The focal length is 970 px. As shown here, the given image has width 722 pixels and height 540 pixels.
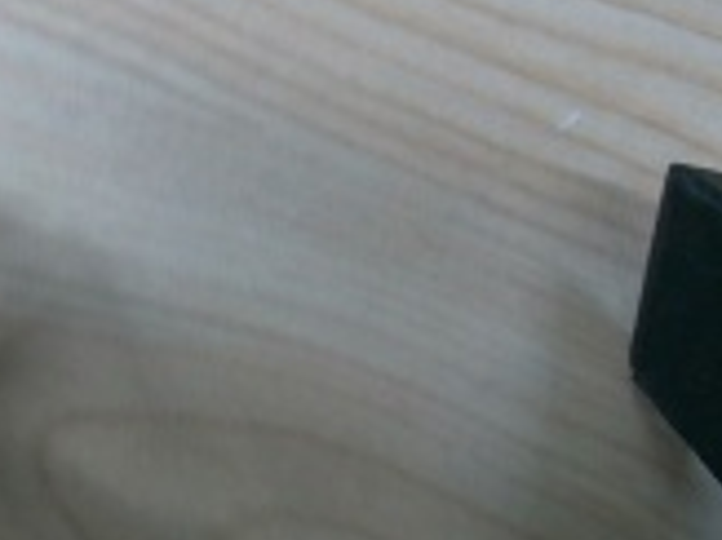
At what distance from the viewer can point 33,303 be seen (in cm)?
10.7

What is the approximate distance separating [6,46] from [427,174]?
2.23 inches

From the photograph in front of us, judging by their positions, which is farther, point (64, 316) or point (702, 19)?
point (702, 19)

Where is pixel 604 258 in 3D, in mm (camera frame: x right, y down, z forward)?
(27, -2, 117)

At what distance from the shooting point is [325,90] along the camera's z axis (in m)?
0.121

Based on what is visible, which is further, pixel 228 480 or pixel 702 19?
pixel 702 19

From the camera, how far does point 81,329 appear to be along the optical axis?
0.107 meters

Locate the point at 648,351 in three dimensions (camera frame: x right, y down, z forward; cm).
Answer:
(3.0, 0.8, 11.0)

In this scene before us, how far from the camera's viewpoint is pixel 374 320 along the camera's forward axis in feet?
0.365

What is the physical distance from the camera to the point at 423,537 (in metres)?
0.104

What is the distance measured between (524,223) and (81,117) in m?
0.055

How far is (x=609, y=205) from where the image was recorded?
0.120 meters

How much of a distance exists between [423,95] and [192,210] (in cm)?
3.3

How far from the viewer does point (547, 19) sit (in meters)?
0.129

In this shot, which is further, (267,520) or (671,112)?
(671,112)

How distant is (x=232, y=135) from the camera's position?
118mm

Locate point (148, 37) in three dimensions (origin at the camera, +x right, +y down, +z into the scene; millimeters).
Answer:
(-28, -30, 121)

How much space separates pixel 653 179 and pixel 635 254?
0.034 feet

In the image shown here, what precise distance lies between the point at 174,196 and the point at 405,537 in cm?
4.6

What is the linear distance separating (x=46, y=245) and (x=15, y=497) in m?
0.029

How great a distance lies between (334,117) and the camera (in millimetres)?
120
